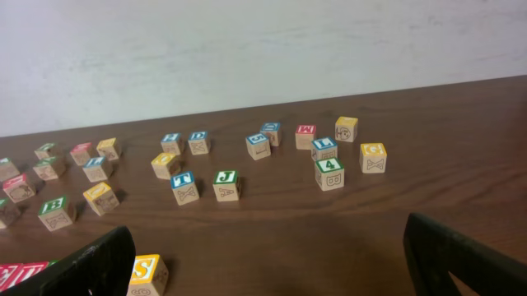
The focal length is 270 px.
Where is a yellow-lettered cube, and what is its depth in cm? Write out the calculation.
Position in the image: (100, 196)
Endpoints: (94, 186), (109, 211)
Size in the image = √((109 − 94)² + (211 − 186)²) = 29 px
Real size ≈ 4.1 cm
Distance from the camera = focal length × real size / size in the image = 270 × 4.1 / 29 = 38.2 cm
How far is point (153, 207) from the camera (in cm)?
37.1
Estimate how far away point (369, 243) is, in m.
0.276
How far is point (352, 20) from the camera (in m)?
0.526
